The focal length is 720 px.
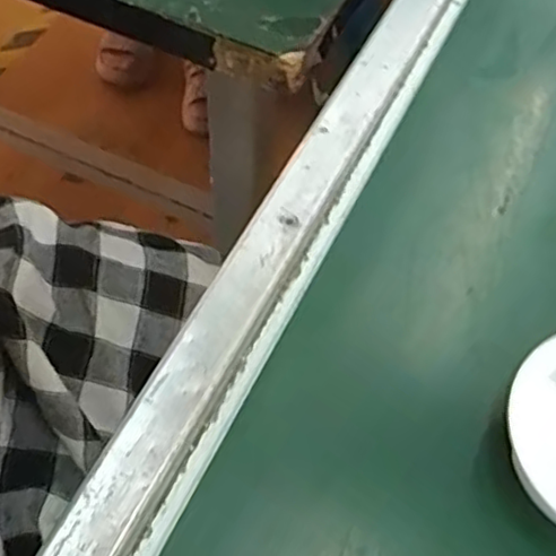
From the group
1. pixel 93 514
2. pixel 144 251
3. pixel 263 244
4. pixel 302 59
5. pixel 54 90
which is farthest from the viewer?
pixel 54 90

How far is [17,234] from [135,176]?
2.367ft

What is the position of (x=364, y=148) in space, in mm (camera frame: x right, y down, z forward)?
(39, -58, 327)

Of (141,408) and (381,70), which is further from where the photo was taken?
(381,70)

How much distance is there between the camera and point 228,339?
0.253m

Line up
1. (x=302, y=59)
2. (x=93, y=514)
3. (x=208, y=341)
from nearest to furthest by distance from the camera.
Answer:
(x=93, y=514)
(x=208, y=341)
(x=302, y=59)

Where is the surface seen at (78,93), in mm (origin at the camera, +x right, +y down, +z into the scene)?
(-412, -380, 1494)

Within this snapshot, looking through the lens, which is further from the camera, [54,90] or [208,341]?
[54,90]

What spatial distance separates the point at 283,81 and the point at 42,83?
4.055 ft

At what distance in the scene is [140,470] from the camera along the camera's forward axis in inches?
8.84

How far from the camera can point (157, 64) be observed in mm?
1424

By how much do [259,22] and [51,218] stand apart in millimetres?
173

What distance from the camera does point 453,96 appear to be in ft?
1.233

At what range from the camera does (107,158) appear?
44.43 inches

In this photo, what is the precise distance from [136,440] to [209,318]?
0.170ft

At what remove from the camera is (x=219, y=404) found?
251mm

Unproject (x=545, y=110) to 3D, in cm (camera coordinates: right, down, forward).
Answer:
(13.1, -8.2, 35.7)

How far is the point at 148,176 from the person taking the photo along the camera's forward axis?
112.3 cm

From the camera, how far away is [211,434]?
245mm

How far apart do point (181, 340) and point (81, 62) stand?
136.8 centimetres

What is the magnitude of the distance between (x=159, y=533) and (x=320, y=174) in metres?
0.156

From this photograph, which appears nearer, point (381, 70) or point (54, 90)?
point (381, 70)

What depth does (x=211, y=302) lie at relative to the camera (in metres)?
0.262
